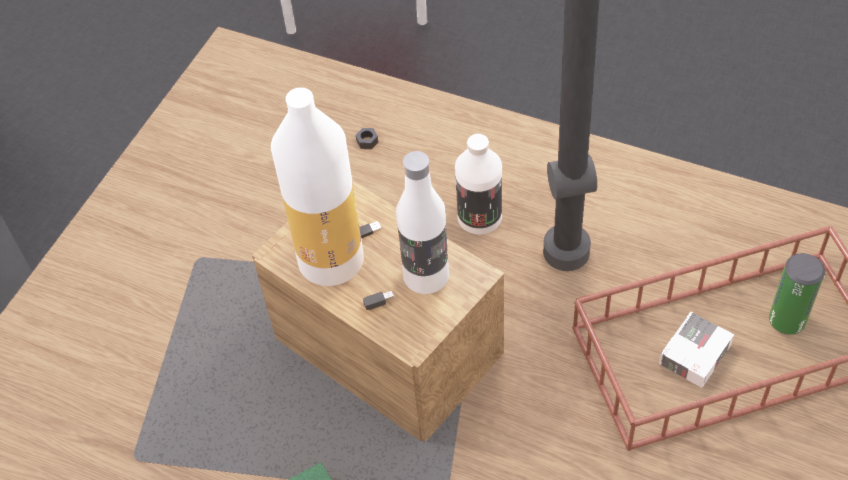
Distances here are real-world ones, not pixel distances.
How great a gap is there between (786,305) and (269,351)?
2.418ft

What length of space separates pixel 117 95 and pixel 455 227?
5.882 feet

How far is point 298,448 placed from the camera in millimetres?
1666

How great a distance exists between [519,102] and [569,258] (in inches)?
60.83

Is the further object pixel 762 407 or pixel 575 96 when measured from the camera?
pixel 762 407

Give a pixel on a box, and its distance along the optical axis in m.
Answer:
(696, 349), 1.694 m

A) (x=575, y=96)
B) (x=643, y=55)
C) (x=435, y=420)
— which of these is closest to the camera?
(x=575, y=96)

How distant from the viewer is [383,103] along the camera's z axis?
204.3 cm

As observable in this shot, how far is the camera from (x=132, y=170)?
198.3 centimetres

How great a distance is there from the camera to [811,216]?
1.856 metres

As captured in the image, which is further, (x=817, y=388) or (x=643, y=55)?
(x=643, y=55)

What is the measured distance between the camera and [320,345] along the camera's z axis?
1.668 m

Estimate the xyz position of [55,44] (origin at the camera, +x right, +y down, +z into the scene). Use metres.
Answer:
(-1.071, -0.568, 3.514)

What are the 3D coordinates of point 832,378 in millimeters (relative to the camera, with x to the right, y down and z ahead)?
(571, 193, 1688)

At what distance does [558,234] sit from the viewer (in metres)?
1.777

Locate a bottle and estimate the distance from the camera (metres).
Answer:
(317, 192), 1.426 metres

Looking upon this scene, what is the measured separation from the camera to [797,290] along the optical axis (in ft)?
5.391

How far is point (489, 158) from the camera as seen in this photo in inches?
69.42

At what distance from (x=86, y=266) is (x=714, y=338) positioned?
3.123ft
